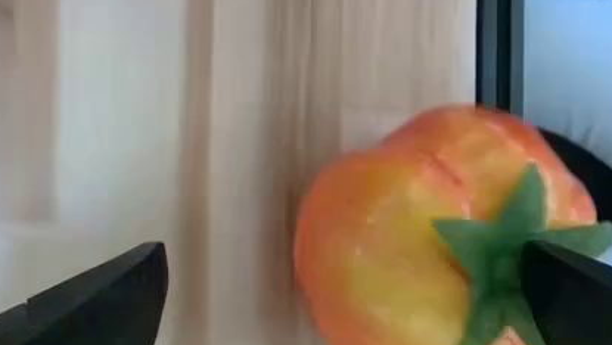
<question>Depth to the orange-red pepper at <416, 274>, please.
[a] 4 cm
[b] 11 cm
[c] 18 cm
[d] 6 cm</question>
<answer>b</answer>
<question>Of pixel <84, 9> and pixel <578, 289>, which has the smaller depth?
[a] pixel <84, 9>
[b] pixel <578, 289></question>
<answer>b</answer>
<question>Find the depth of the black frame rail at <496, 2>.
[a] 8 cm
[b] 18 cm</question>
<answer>b</answer>
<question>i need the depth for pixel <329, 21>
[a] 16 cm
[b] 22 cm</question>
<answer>a</answer>
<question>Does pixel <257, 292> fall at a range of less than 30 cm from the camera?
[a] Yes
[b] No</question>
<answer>a</answer>
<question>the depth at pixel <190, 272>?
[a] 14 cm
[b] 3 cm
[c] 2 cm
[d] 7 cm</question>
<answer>a</answer>
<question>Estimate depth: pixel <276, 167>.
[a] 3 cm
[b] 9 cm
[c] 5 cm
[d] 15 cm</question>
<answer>d</answer>
